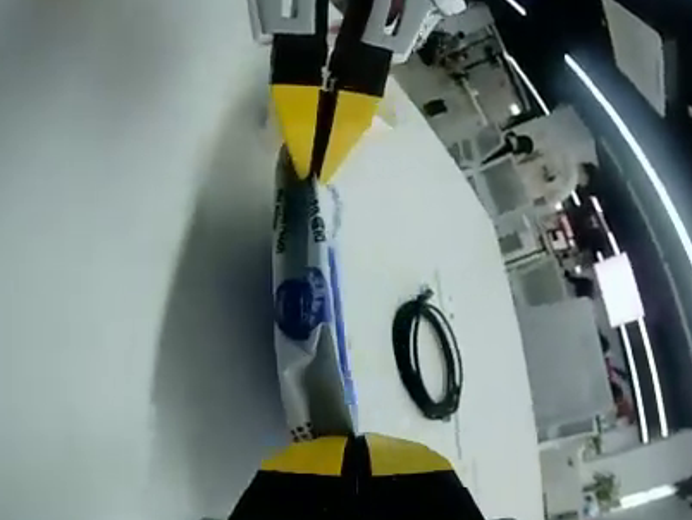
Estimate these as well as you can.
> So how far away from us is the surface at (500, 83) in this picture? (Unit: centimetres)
The surface at (500, 83) sits about 463.0 centimetres away.
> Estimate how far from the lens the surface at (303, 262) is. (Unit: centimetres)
About 14.0 centimetres.
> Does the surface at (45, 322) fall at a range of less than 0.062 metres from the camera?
no
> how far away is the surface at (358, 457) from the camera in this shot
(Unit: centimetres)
Close to 10.4 centimetres.
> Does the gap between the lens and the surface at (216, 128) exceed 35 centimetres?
no
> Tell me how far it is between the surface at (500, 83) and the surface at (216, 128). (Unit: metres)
About 5.601 metres, straight-line.
